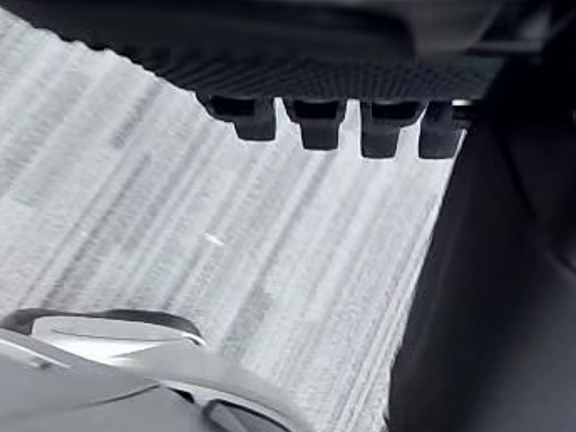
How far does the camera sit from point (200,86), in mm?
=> about 81 mm
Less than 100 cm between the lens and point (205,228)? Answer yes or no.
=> yes
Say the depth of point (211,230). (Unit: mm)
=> about 646 mm
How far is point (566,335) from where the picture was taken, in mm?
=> about 41 mm
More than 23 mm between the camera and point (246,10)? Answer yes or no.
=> yes
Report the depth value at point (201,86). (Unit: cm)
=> about 8.0 cm
